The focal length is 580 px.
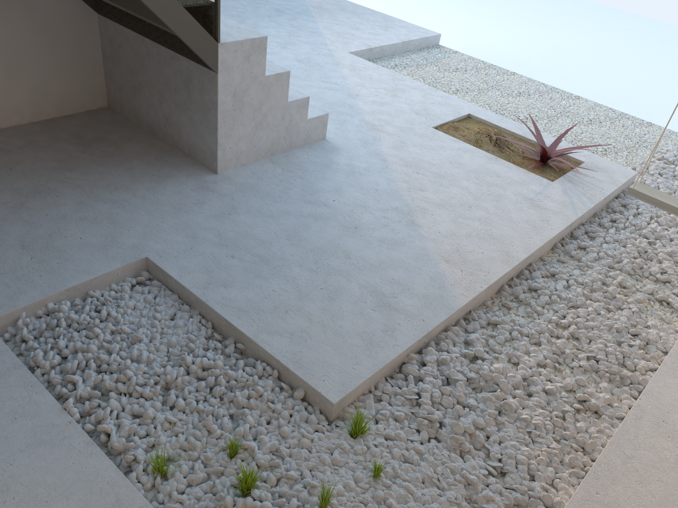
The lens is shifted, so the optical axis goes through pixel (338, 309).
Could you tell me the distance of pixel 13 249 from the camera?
104 inches

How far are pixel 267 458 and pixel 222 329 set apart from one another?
2.32 ft

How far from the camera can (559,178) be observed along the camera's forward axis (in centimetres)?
403

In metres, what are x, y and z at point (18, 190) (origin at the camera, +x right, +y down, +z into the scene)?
(-1.65, -0.61, 3.00)

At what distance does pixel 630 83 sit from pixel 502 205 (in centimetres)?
692

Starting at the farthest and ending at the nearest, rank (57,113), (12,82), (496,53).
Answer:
(496,53) → (57,113) → (12,82)

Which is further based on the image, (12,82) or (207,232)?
(12,82)

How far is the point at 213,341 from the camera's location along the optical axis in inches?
97.1

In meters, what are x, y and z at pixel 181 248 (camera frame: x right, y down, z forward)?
(-0.76, -0.29, 2.81)

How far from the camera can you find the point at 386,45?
5992 mm

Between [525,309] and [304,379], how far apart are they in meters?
1.34

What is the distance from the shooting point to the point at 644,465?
7.35 ft

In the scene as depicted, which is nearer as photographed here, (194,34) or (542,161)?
(194,34)

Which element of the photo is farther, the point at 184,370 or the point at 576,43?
the point at 576,43

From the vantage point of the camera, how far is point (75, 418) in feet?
6.77

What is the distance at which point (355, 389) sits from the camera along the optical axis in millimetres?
2277

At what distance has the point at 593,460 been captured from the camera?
7.49ft

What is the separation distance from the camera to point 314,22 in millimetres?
6256

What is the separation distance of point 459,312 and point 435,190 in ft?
3.79

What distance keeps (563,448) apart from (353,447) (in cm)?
85

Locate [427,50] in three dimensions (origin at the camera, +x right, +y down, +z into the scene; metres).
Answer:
(0.97, -2.85, 6.43)

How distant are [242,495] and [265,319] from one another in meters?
0.80

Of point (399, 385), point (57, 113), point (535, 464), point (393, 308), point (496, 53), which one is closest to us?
point (535, 464)
